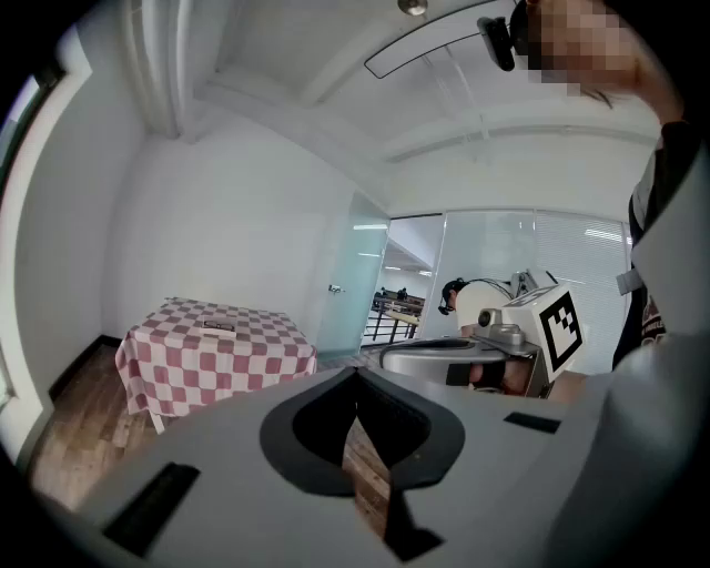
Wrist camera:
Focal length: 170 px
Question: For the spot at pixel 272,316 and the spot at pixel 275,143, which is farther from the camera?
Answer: the spot at pixel 275,143

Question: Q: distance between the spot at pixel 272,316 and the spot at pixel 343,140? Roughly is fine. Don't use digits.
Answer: two hundred seventy-four centimetres

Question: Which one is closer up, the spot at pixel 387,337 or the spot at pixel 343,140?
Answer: the spot at pixel 343,140

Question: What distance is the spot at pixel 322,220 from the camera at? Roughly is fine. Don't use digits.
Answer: one hundred ninety-nine centimetres

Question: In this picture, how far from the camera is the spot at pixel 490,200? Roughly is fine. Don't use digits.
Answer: one hundred sixty-one centimetres

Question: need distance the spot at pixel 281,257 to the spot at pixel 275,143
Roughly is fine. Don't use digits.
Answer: one hundred thirty-two centimetres

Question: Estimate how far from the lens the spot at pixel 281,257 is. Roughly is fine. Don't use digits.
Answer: one hundred seventy-five centimetres

